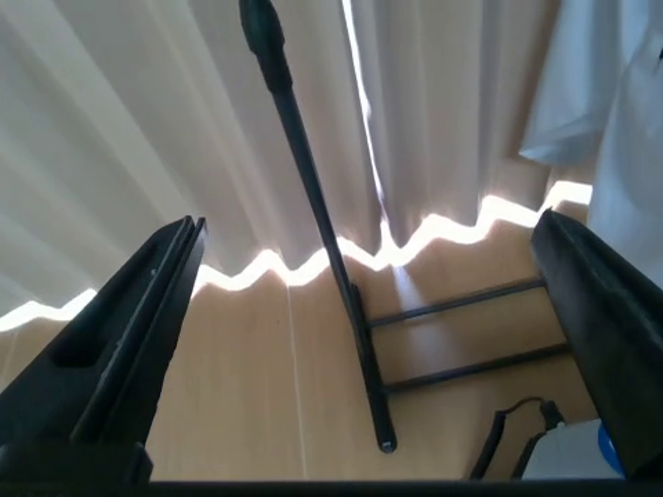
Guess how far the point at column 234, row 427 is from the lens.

Approximately 101.3 centimetres.

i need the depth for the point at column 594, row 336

The camera is 14.7 centimetres from the point at column 594, row 336.

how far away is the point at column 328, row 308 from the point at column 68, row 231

Looks like 60.7 centimetres.

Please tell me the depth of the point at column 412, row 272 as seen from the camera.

I'd estimate 114.8 centimetres.

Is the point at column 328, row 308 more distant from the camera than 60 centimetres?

yes

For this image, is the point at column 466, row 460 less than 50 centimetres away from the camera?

no

